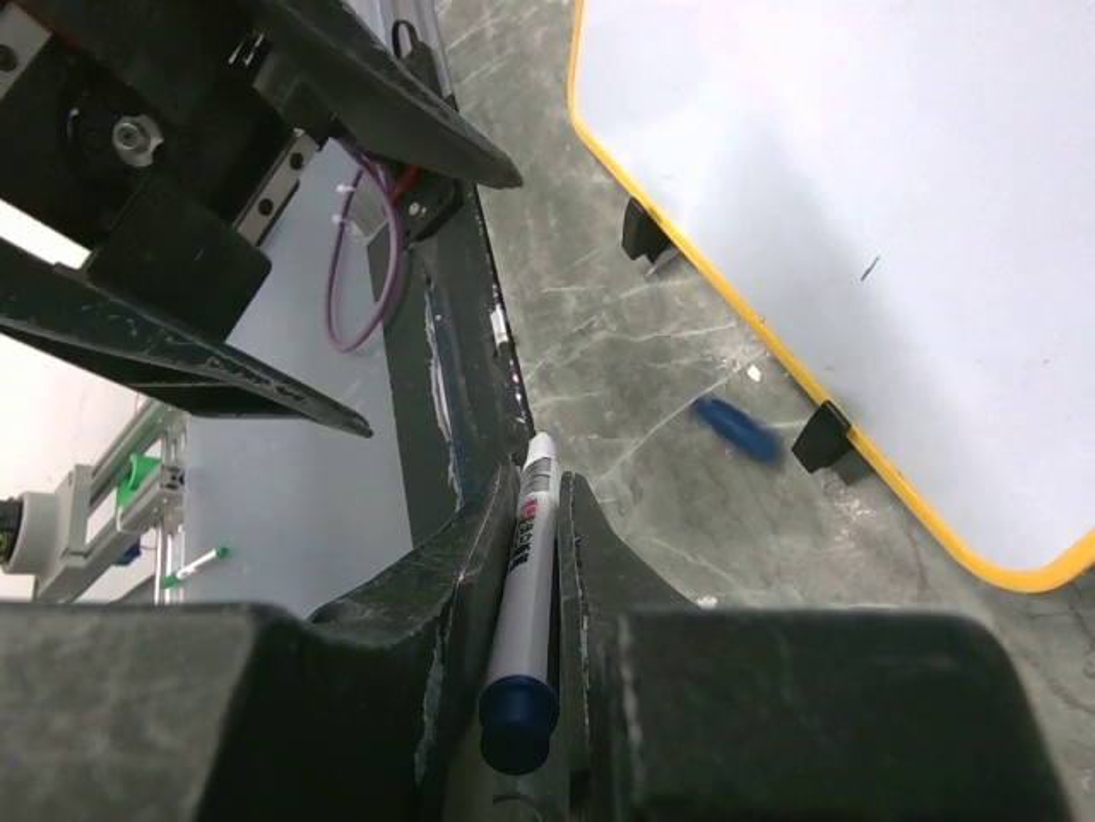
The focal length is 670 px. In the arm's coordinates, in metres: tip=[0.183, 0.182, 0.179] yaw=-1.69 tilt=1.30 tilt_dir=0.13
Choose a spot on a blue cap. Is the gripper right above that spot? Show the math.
Blue cap: at (519, 706)
Where the gripper would land: (547, 493)
Error right in the picture ≈ 0.037 m (measured parallel to the ground, though from here the point appears left of the landing spot)
Error up in the picture ≈ -0.039 m
Picture right, in the arm's axes = (cos(yaw), sin(yaw)) = (cos(-1.69), sin(-1.69)) = (-0.119, -0.993)
Picture up, in the arm's axes = (-sin(yaw), cos(yaw)) = (0.993, -0.119)
Move = error right * picture right + error up * picture up = 0.037 * (-0.119, -0.993) + (-0.039) * (0.993, -0.119) = (-0.043, -0.032) m
New position = tip + move = (0.183, 0.182) + (-0.043, -0.032) = (0.140, 0.150) m
Length of the move = sqrt((-0.043)^2 + (-0.032)^2) = 0.054 m
Lined up (within 0.02 m)? 0.054 >= 0.02, so no
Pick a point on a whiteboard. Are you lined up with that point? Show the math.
Whiteboard: at (868, 166)
Where the gripper would land: (547, 493)
Error right in the picture ≈ 0.057 m
Error up in the picture ≈ 0.113 m
Picture right, in the arm's axes = (cos(yaw), sin(yaw)) = (cos(-1.69), sin(-1.69)) = (-0.119, -0.993)
Picture up, in the arm's axes = (-sin(yaw), cos(yaw)) = (0.993, -0.119)
Move = error right * picture right + error up * picture up = 0.057 * (-0.119, -0.993) + 0.113 * (0.993, -0.119) = (0.105, -0.070) m
New position = tip + move = (0.183, 0.182) + (0.105, -0.070) = (0.288, 0.112) m
Length of the move = sqrt(0.105^2 + (-0.070)^2) = 0.126 m
Lined up (within 0.02 m)? 0.126 >= 0.02, so no
